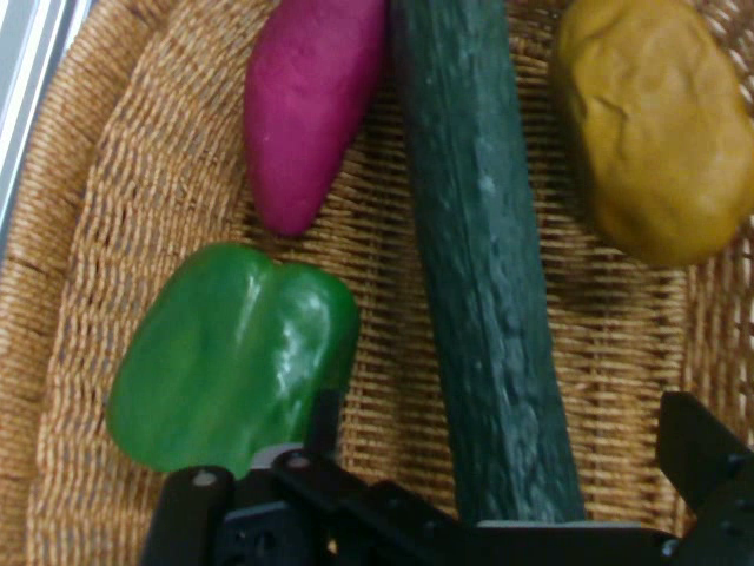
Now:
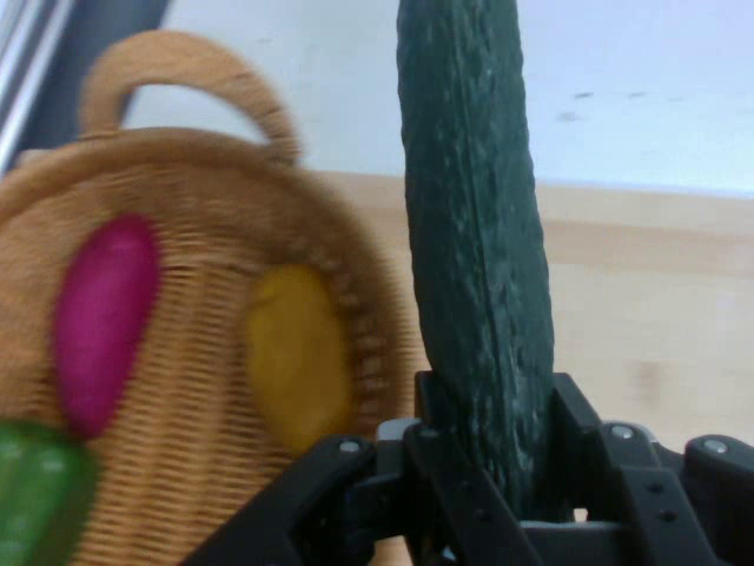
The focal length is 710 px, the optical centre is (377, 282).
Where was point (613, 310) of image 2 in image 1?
out of view
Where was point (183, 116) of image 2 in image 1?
out of view
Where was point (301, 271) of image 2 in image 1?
out of view
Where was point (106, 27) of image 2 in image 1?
out of view
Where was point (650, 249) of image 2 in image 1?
out of view
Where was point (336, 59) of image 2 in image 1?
out of view
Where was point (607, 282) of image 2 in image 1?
out of view
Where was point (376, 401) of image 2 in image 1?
out of view
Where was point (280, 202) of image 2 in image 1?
out of view
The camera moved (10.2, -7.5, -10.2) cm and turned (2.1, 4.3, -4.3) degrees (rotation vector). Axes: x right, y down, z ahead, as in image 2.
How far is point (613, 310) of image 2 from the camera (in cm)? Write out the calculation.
Match in image 1: out of view, so can't triangulate
Depth by eye ≈ 37.4 cm
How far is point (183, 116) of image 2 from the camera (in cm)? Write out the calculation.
Match in image 1: out of view, so can't triangulate
Depth by eye ≈ 44.0 cm
